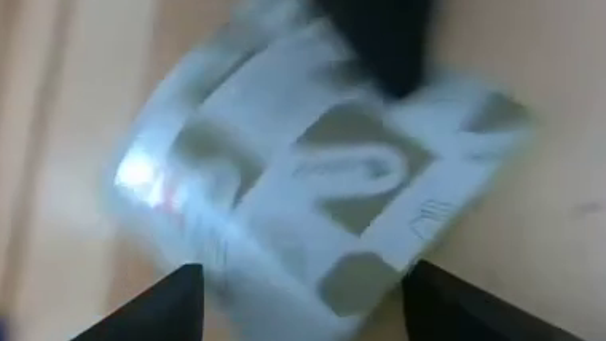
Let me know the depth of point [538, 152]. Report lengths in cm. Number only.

10.9

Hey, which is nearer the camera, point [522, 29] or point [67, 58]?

point [522, 29]

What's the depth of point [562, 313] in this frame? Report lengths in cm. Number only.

10.1

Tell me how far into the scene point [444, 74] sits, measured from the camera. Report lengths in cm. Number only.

11.7

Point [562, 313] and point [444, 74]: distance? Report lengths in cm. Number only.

5.4

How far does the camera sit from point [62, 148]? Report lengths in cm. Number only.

15.5

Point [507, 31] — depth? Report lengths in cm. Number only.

11.7

